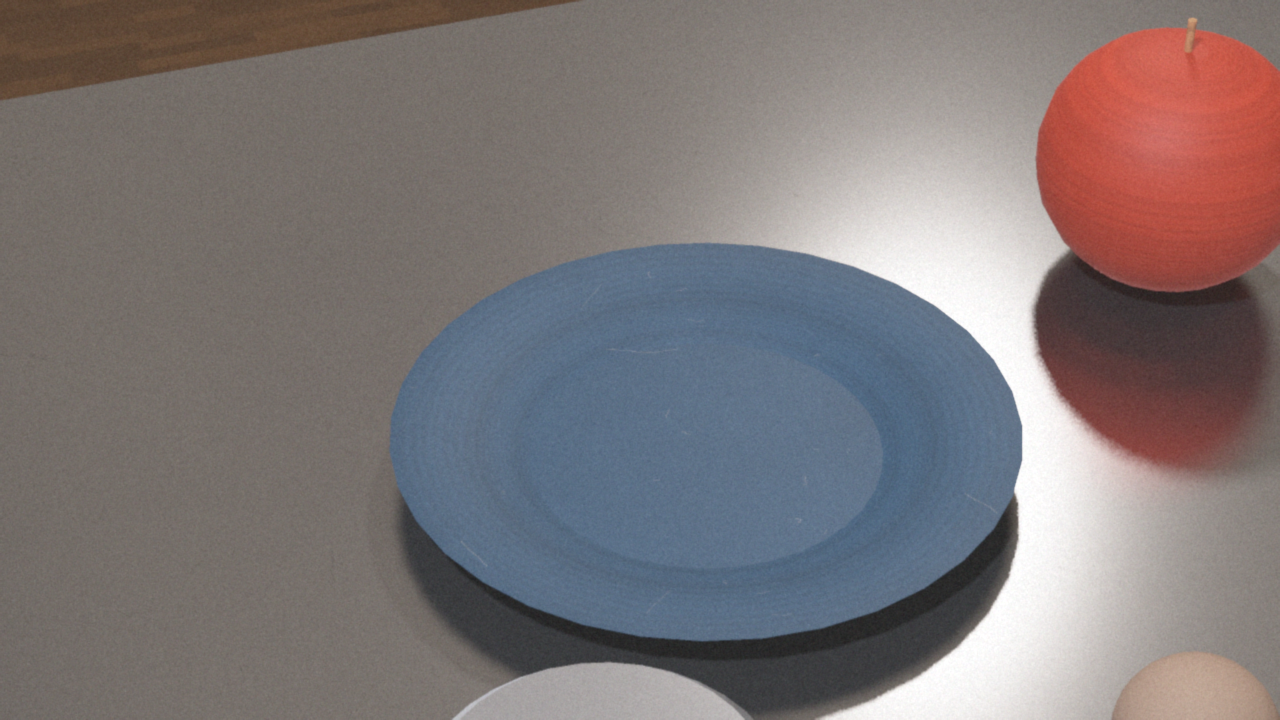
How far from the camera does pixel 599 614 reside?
61.5 cm

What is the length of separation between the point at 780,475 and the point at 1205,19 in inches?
12.31

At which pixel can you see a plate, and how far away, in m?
(706, 441), 0.686 m

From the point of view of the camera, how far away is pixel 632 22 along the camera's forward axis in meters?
0.888

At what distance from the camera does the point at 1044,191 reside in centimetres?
73.5

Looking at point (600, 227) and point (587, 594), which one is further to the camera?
point (600, 227)

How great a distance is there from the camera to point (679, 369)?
713 mm

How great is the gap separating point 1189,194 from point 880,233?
11.2cm

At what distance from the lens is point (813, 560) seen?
640 mm

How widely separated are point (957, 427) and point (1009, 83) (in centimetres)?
21.2

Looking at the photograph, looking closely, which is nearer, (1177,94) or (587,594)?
(587,594)

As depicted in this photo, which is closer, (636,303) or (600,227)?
(636,303)

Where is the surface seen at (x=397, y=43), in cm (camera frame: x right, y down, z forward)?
(-8.8, -11.5, 87.7)

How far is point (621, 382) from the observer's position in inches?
27.89

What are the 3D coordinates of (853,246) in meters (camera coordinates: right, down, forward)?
(0.068, -0.036, 0.770)

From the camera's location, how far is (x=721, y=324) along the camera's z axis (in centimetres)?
72.6

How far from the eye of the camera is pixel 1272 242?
72.1cm

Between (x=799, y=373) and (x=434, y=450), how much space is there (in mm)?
114
